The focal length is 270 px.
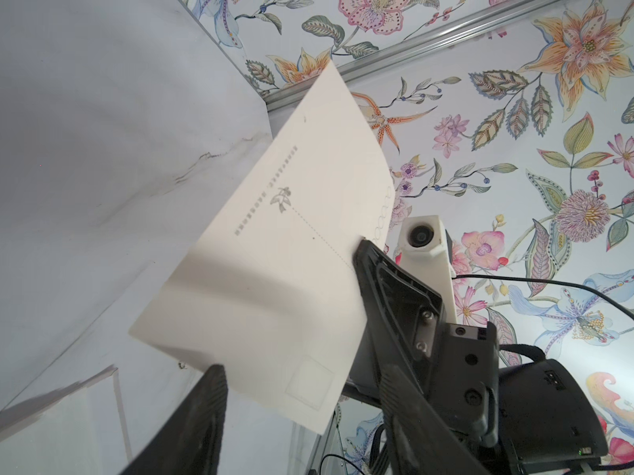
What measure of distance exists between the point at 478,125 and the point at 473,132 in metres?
0.02

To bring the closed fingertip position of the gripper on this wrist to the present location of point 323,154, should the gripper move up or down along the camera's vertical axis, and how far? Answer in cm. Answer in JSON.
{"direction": "up", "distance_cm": 8.8}

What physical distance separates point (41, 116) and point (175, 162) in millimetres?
123

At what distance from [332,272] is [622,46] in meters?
0.86

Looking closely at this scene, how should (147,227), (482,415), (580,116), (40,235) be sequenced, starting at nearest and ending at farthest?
(482,415) < (40,235) < (147,227) < (580,116)

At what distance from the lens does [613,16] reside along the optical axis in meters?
0.56

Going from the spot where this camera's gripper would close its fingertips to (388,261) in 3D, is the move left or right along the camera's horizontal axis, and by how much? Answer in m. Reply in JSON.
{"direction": "right", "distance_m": 0.041}

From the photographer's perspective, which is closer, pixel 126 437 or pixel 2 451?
pixel 2 451

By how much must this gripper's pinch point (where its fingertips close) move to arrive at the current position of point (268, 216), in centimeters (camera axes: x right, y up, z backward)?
(-1.8, 5.6, -1.0)

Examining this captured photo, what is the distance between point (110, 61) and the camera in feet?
0.79

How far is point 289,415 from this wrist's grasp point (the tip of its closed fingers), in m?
0.02

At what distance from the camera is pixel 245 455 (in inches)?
12.34

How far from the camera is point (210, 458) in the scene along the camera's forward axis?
0.08m

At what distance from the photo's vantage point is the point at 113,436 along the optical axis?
182mm

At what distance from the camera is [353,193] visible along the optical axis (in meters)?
0.15

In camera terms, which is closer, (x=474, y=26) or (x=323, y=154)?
(x=323, y=154)

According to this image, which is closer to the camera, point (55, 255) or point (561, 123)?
point (55, 255)

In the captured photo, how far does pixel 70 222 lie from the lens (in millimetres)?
181

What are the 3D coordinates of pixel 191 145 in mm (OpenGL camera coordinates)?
(-159, 110, -334)

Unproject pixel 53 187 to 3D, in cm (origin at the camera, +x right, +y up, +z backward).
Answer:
(-17.8, 3.2, -17.5)

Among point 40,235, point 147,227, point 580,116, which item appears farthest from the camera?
point 580,116

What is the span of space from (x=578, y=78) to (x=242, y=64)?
2.404 feet

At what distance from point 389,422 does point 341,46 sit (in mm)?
698

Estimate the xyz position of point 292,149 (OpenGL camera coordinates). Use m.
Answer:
(-0.011, 0.038, -0.121)

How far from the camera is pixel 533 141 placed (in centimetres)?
59.7

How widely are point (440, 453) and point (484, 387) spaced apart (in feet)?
0.30

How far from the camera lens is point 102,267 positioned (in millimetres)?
197
